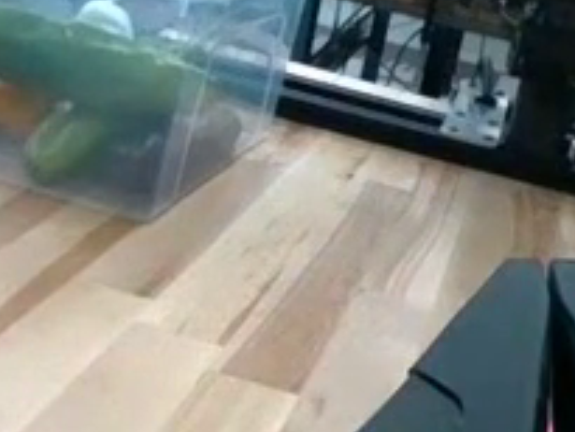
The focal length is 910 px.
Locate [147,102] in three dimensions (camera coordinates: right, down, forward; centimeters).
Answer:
(-7.7, -6.5, 54.0)

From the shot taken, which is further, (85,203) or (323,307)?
(85,203)

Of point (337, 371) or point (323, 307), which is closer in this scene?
point (337, 371)

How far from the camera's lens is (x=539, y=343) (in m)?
0.079

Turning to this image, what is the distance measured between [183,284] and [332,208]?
155 mm

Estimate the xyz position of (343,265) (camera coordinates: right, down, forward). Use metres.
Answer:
(0.036, 0.029, 0.559)

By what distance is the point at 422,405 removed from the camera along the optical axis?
0.070 m

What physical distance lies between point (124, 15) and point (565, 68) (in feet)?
1.215

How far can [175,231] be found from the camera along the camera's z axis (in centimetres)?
56.5

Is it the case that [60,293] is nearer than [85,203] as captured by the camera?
Yes

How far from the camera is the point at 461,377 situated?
74 mm

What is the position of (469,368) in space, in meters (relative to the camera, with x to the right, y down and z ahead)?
(0.015, 0.013, 0.075)

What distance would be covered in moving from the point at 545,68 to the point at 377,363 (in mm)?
362

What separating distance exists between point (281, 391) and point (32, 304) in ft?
0.424

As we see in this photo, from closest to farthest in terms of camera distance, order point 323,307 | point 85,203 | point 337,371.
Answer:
point 337,371
point 323,307
point 85,203

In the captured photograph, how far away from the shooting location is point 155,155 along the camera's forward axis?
55.2 cm

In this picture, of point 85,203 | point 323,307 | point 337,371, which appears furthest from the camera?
point 85,203

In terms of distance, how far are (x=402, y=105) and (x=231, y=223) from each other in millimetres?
303

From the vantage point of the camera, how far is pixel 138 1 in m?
0.511

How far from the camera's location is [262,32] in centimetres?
61.4

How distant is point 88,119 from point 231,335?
169 mm

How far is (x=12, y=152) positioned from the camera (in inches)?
22.97

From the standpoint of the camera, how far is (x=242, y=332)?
0.473 meters
